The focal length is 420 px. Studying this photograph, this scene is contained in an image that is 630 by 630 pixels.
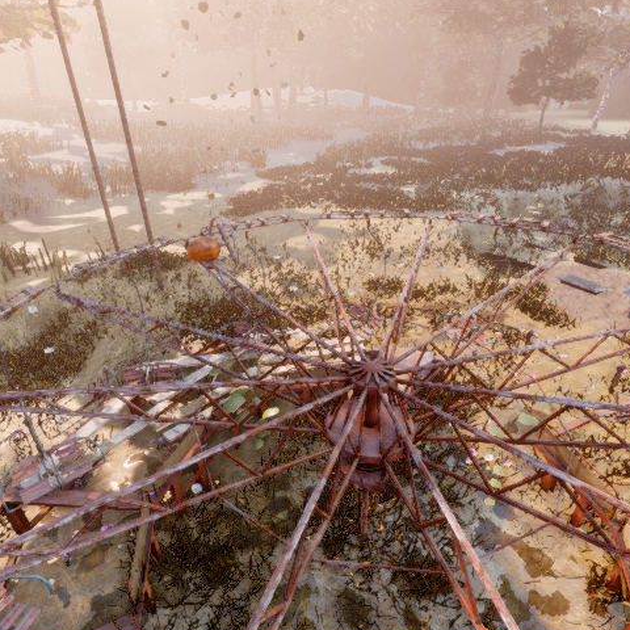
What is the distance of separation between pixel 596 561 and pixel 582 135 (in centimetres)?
4660

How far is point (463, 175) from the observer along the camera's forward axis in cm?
2805

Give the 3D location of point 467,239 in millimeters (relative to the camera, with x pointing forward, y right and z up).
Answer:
(18129, 6354, 3147)

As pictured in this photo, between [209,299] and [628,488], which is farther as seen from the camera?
[209,299]

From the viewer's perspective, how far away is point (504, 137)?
43.8m

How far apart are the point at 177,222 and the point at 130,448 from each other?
1470 centimetres

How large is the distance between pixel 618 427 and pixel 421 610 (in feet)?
18.8

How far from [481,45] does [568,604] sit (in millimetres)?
84987

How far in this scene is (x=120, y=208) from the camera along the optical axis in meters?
24.7

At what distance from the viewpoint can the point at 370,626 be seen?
5.62m

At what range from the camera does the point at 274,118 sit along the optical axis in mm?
73316

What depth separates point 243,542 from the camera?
6944mm

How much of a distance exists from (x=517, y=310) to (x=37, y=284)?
16589 millimetres

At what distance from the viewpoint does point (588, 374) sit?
10.2 m

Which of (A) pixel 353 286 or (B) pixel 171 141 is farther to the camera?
(B) pixel 171 141

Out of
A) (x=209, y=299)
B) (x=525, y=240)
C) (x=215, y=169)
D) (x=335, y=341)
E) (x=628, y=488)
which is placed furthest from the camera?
(x=215, y=169)

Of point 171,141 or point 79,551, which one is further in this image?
point 171,141

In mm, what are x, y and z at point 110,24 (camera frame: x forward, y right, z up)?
(49954, -24432, 34580)

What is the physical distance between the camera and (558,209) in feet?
75.6

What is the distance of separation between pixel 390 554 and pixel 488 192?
20.8 meters

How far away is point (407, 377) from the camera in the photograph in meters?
8.92

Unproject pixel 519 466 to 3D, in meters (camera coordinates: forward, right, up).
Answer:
(8.02, 3.81, -2.86)

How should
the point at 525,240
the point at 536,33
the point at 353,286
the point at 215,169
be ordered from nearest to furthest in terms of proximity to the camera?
the point at 353,286 < the point at 525,240 < the point at 215,169 < the point at 536,33
